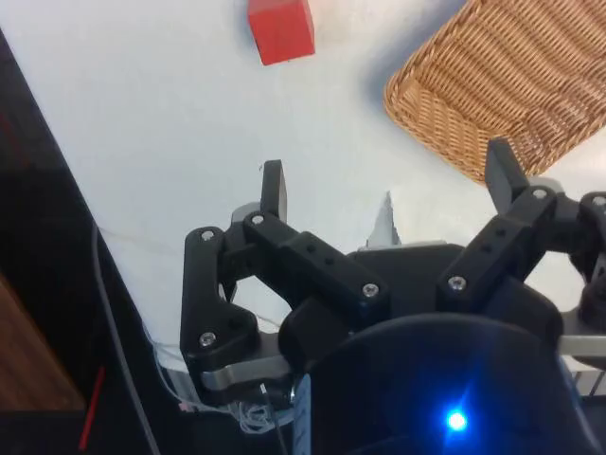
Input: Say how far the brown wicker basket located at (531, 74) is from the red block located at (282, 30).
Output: About 10.0 inches apart.
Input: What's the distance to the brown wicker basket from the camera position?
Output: It's roughly 22.5 inches from the lens.
